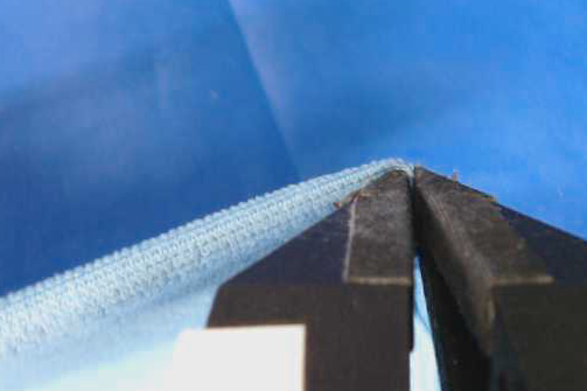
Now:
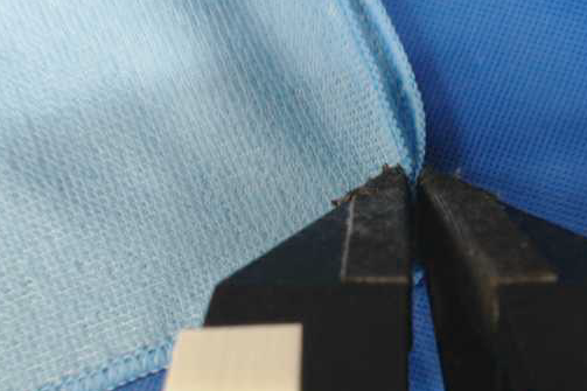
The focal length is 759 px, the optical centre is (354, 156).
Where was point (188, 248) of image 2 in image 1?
out of view
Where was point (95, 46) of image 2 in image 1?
hidden
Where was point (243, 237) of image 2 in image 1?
out of view
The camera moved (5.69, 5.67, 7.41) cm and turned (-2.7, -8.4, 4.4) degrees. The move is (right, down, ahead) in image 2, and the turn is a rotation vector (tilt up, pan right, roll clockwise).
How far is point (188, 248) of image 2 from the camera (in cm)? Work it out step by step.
Same point in image 1: out of view, so can't triangulate
Depth ≈ 16.4 cm
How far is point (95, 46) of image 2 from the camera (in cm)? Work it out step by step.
Same point in image 1: hidden, so can't triangulate
Depth ≈ 17.0 cm
